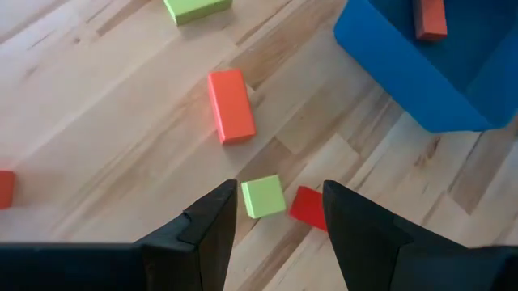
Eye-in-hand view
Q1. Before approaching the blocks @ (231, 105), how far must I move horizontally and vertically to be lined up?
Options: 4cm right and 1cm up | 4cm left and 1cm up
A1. 4cm left and 1cm up

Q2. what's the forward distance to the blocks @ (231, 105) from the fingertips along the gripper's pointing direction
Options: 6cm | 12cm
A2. 12cm

